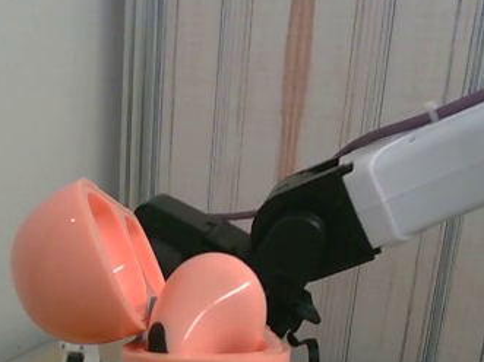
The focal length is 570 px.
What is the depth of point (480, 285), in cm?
70.7
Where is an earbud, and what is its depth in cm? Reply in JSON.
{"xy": [209, 310], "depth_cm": 7.0}
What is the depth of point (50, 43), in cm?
80.4
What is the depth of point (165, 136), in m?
0.898
